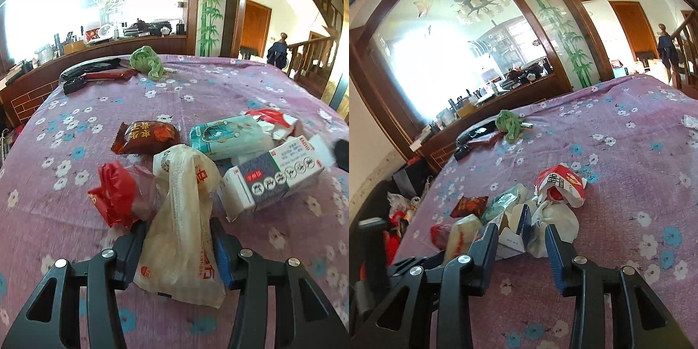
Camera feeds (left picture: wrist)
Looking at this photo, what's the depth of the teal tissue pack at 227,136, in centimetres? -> 15.6
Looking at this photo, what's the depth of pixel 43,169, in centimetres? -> 16.7
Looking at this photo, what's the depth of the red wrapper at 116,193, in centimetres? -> 9.6
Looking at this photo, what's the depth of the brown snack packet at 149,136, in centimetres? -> 16.1
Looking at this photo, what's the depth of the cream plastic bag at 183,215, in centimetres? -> 10.0
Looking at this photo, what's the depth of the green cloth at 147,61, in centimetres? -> 35.2
